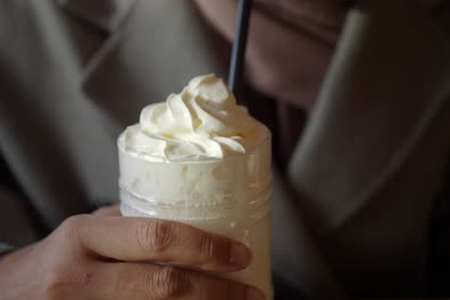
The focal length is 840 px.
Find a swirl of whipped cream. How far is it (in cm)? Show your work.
Location: (193, 125)
Endpoints: (119, 138), (250, 116)
Apparent size = √((250 - 119)² + (138 - 116)²) = 133 px
True size ≈ 7.0 cm
Depth = focal length × true size / apparent size = 840 × 7.0 / 133 = 44.2 cm
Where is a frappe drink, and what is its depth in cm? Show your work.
Location: (202, 171)
Endpoints: (155, 105), (271, 298)
Apparent size = √((271 - 155)² + (298 - 105)²) = 225 px
True size ≈ 11.6 cm
Depth = focal length × true size / apparent size = 840 × 11.6 / 225 = 43.3 cm
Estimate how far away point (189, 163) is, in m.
0.42
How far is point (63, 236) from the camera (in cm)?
45.3
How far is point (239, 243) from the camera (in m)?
0.43
